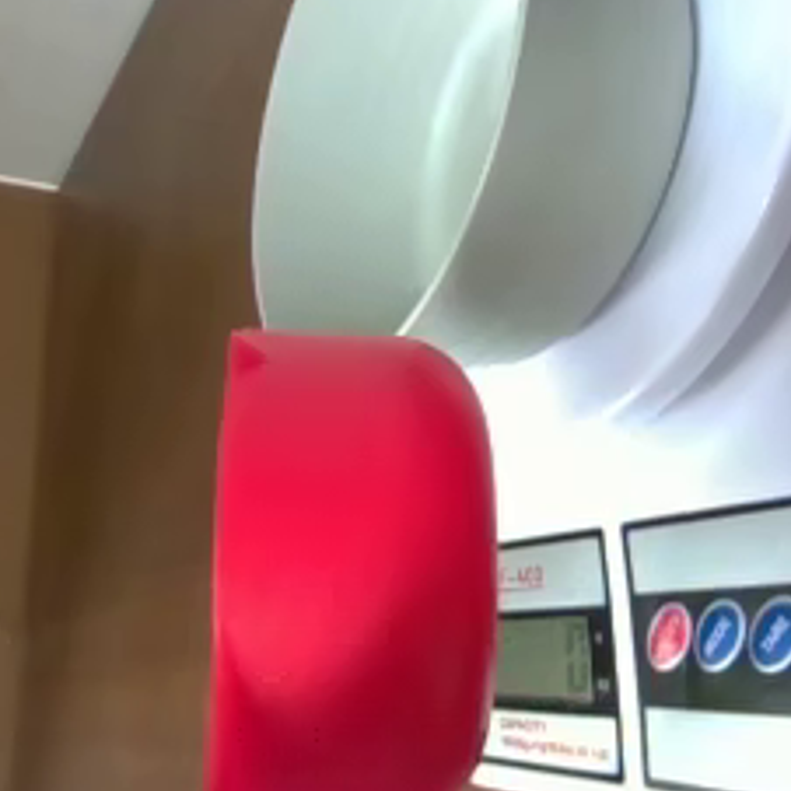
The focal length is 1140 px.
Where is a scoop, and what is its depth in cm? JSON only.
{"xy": [351, 663], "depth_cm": 10.4}
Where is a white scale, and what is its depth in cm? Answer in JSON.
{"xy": [747, 673], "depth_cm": 21.3}
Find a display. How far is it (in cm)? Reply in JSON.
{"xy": [544, 670], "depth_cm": 27.1}
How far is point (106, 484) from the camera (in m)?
0.77
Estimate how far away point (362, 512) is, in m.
0.11
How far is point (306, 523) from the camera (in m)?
0.11
